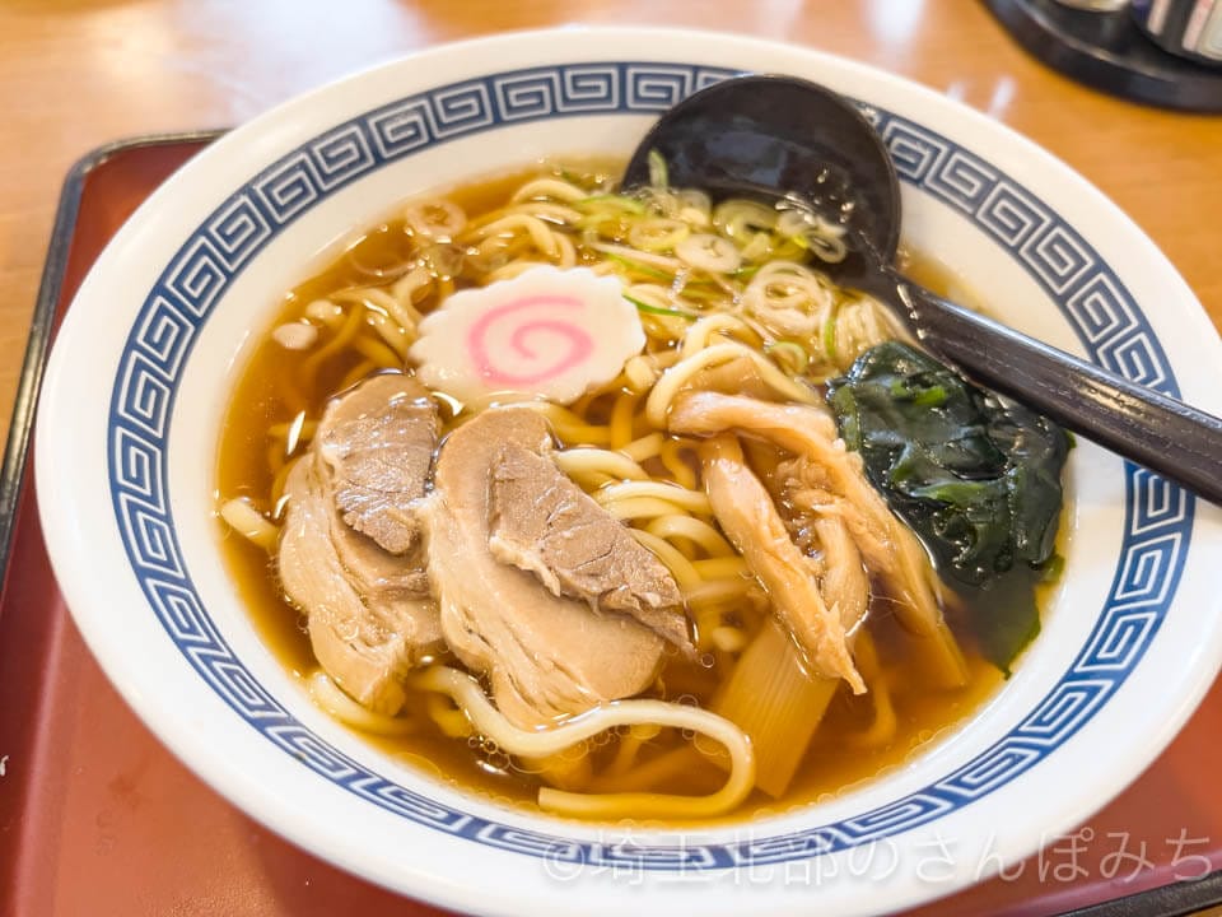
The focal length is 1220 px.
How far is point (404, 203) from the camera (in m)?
0.291
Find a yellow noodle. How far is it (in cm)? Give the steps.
Location: (595, 727)
Edges: (416, 684), (750, 786)
Span in the image = sqrt((750 - 416)^2 + (786 - 684)^2) = 349 px
True span ≈ 6.2 cm
Distance = focal length * true span / span in the image = 1220 * 6.2 / 349 = 21.7 cm
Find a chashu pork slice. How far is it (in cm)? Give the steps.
Location: (513, 601)
Edges: (444, 443), (582, 711)
Span in the image = sqrt((582 - 444)^2 + (711 - 443)^2) = 301 px
True span ≈ 5.5 cm
Distance = focal length * true span / span in the image = 1220 * 5.5 / 301 = 22.3 cm
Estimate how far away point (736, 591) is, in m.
0.240
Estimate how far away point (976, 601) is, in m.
0.239
